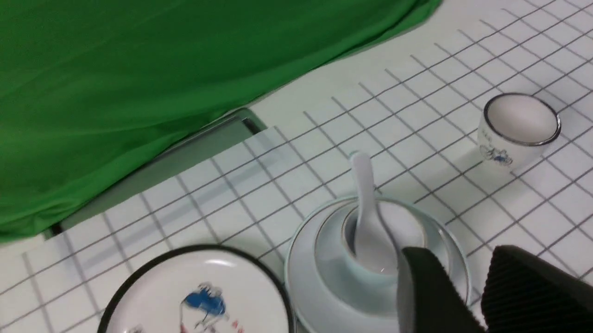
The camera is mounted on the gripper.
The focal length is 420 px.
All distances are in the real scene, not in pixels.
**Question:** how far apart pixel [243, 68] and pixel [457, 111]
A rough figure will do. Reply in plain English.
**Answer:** In the real scene, pixel [243, 68] and pixel [457, 111] are separated by 0.29 m, point to point.

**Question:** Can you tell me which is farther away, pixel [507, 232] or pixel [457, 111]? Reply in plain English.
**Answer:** Seen from the camera, of pixel [507, 232] and pixel [457, 111] the further one is pixel [457, 111].

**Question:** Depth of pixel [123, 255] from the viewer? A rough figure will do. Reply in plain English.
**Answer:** Pixel [123, 255] lies at roughly 0.46 m from the camera.

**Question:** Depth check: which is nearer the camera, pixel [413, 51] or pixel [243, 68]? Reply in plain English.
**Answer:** When pixel [413, 51] and pixel [243, 68] are compared by distance to the camera, the closer is pixel [243, 68].

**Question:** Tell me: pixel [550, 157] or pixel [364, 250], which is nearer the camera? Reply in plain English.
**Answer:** Out of pixel [550, 157] and pixel [364, 250], closest to the camera is pixel [364, 250].

